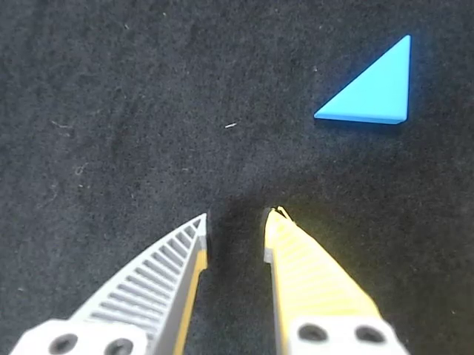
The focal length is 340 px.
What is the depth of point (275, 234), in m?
0.11
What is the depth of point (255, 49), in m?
0.13
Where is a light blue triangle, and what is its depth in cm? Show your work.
Position in the image: (374, 89)
Opposite edges: (360, 74), (401, 122)
Size in the image = √((401 − 360)² + (122 − 74)²) = 63 px
Real size ≈ 2.4 cm
Depth = focal length × real size / size in the image = 340 × 2.4 / 63 = 13.0 cm
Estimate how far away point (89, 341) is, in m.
0.07
